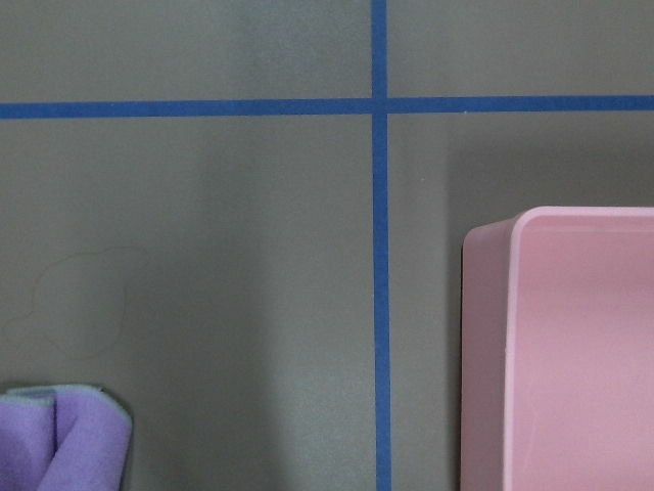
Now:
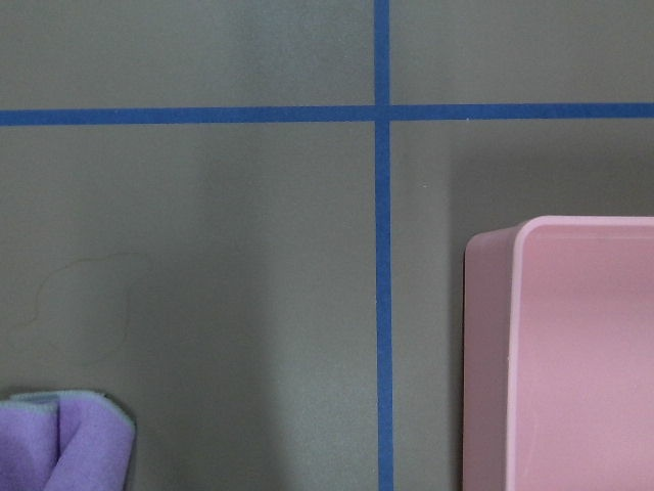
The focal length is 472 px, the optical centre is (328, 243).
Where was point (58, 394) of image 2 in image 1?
[55, 388]
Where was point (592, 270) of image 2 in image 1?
[590, 263]
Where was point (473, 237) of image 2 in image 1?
[471, 230]
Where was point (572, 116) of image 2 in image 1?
[571, 108]
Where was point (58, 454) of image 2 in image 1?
[55, 449]
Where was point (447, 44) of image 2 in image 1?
[444, 36]
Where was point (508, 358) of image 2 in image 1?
[505, 350]
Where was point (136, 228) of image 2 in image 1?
[132, 222]
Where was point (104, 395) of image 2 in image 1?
[101, 389]
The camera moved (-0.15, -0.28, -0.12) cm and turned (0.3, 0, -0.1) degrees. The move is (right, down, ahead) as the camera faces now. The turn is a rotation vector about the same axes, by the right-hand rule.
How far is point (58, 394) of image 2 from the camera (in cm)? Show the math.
Match in image 1: (55, 388)
Lens distortion: small
Without the rotation = (55, 388) rotated by (-0.3, 0, 0.1) degrees = (54, 390)
Parallax in x = 54 - 58 = -4 px, too small to triangulate
Depth ≈ 31.0 cm
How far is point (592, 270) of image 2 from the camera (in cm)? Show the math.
Match in image 1: (590, 263)
Lens distortion: small
Without the rotation = (590, 263) rotated by (-0.3, 0, 0.1) degrees = (590, 266)
Parallax in y = 266 - 270 = -4 px, too small to triangulate
Depth ≈ 30.9 cm
